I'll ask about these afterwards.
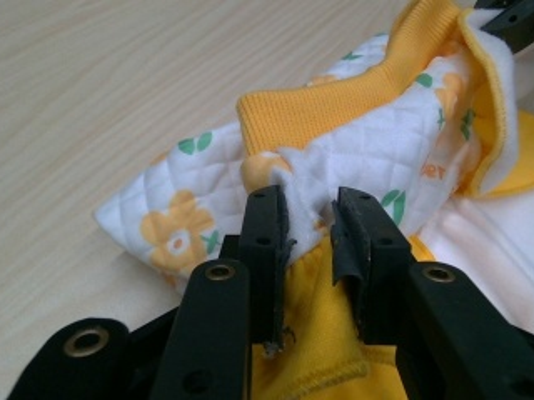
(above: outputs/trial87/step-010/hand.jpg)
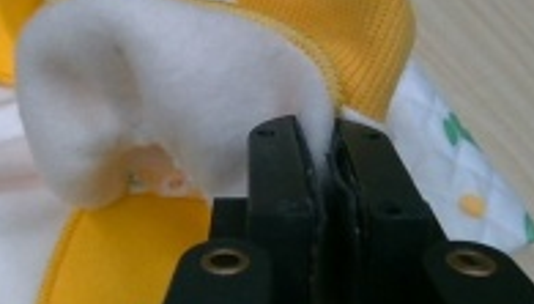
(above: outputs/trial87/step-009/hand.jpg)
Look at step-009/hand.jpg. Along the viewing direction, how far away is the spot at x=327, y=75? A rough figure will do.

10 cm

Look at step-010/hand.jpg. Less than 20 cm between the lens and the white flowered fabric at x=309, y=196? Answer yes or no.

yes

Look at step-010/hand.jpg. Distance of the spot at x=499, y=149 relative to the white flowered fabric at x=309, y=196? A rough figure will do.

8 cm

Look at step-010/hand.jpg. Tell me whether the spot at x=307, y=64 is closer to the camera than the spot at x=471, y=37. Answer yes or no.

no

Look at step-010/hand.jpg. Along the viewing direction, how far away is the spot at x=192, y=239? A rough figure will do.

12 cm

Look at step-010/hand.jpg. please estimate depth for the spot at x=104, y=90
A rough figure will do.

21 cm

